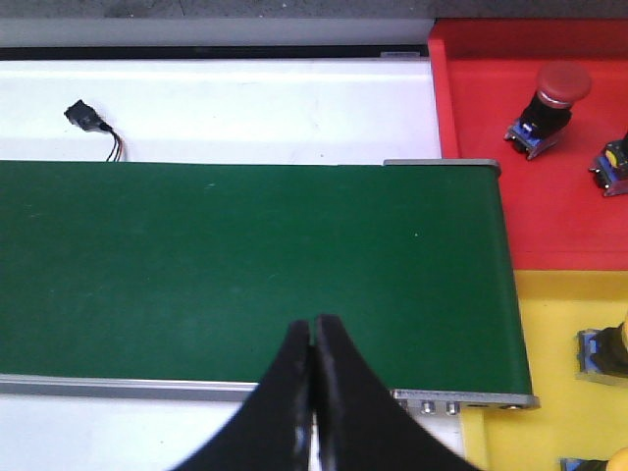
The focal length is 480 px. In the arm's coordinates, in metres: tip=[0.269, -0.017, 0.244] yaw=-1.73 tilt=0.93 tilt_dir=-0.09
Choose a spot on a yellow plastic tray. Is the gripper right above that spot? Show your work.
Yellow plastic tray: pixel (581, 419)
Spot straight below the gripper: (348, 448)
Offset right in the picture ≈ 0.145 m
Offset up in the picture ≈ 0.019 m
Picture right, in the arm's axes = (cos(yaw), sin(yaw)) = (cos(-1.73), sin(-1.73)) = (-0.159, -0.987)
Picture up, in the arm's axes = (-sin(yaw), cos(yaw)) = (0.987, -0.159)
Move = offset right × picture right + offset up × picture up = 0.145 × (-0.159, -0.987) + 0.019 × (0.987, -0.159) = (-0.004, -0.146) m
New position = tip + move = (0.269, -0.017) + (-0.004, -0.146) = (0.265, -0.163) m
Length of the move = √((-0.004)² + (-0.146)²) = 0.146 m
Lined up (within 0.02 m)? 0.146 ≥ 0.02, so no
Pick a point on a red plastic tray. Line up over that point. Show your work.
Red plastic tray: pixel (563, 226)
Spot straight below the gripper: (348, 448)
Offset right in the picture ≈ 0.171 m
Offset up in the picture ≈ 0.155 m
Picture right, in the arm's axes = (cos(yaw), sin(yaw)) = (cos(-1.73), sin(-1.73)) = (-0.159, -0.987)
Picture up, in the arm's axes = (-sin(yaw), cos(yaw)) = (0.987, -0.159)
Move = offset right × picture right + offset up × picture up = 0.171 × (-0.159, -0.987) + 0.155 × (0.987, -0.159) = (0.126, -0.193) m
New position = tip + move = (0.269, -0.017) + (0.126, -0.193) = (0.395, -0.210) m
Length of the move = √(0.126² + (-0.193)²) = 0.230 m
Lined up before the move (within 0.02 m)? 0.230 ≥ 0.02, so no
